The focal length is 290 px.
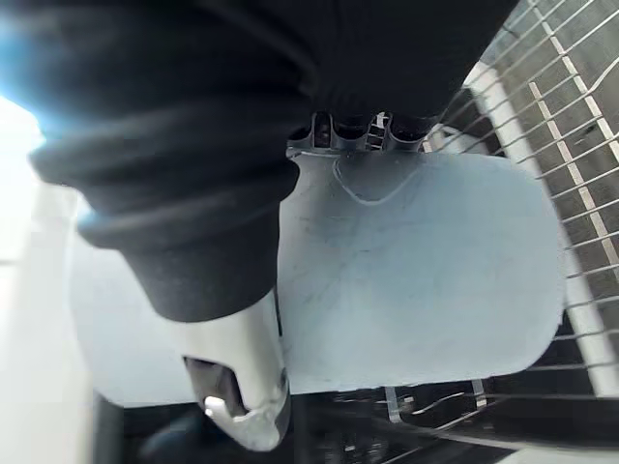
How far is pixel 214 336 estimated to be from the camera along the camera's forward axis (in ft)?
0.213

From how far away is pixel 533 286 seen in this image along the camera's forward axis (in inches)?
3.84

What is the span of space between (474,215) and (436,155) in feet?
0.076

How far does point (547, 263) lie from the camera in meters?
0.099

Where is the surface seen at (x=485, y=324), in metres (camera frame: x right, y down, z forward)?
(0.059, 0.026, 0.093)

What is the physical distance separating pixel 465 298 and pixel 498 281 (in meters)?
0.014

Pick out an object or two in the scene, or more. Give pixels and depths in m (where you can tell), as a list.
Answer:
- pale cup (416,270): 0.089 m
- pulled-out dishwasher rack (581,145)

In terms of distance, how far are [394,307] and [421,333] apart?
1.2 cm

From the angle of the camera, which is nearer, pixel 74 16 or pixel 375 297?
pixel 74 16

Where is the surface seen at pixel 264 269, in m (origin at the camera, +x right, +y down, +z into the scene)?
(-0.008, 0.006, 0.065)

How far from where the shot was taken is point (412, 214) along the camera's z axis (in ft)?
0.295

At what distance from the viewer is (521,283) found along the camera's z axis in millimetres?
97

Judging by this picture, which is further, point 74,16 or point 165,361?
point 165,361

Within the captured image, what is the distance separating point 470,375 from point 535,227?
5.4cm

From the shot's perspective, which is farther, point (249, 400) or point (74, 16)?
point (249, 400)

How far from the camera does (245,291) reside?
0.209 ft

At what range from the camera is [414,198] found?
0.091m

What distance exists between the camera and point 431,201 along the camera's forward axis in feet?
0.302
